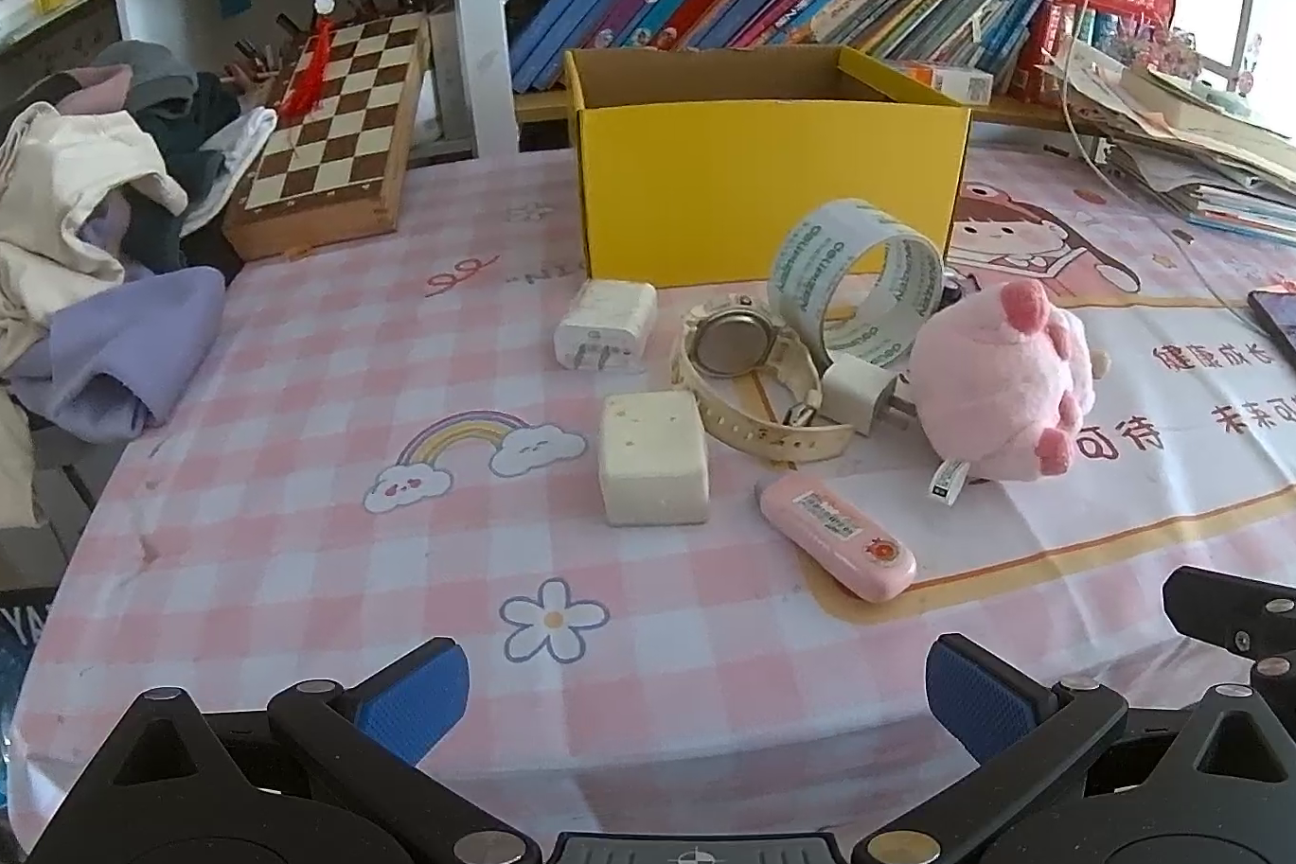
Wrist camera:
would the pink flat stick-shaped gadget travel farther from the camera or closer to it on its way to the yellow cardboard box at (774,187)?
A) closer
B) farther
B)

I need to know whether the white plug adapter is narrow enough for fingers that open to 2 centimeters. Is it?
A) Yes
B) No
B)

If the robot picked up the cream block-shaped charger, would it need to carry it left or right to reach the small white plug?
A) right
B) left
A)

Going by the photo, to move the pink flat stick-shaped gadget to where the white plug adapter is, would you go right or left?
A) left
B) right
A)

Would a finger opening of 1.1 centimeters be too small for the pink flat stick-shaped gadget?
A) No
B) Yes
B)

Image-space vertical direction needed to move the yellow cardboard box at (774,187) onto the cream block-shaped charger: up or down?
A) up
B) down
B)

